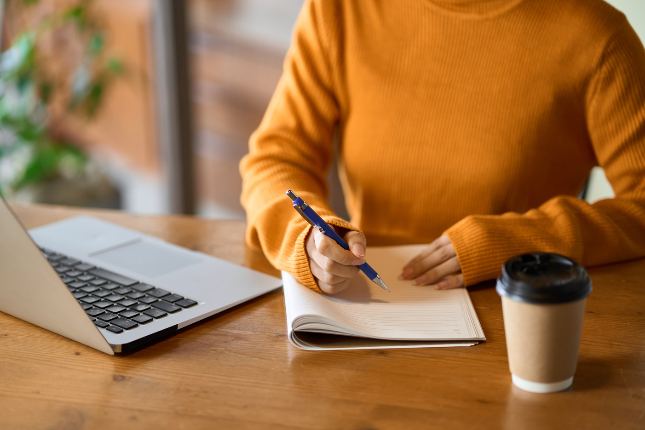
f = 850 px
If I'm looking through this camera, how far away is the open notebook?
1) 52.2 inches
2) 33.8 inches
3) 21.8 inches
2
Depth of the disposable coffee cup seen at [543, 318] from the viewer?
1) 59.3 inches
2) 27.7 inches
2
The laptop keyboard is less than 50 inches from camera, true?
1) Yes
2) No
1
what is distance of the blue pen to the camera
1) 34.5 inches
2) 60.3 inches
1
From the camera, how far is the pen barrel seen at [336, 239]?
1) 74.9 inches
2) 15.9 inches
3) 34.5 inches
3
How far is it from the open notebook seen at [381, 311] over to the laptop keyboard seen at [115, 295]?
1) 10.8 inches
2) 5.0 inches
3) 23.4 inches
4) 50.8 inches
1
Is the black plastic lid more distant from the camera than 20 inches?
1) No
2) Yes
2
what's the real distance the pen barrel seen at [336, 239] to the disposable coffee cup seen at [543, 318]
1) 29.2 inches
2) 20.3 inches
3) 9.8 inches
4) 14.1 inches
3
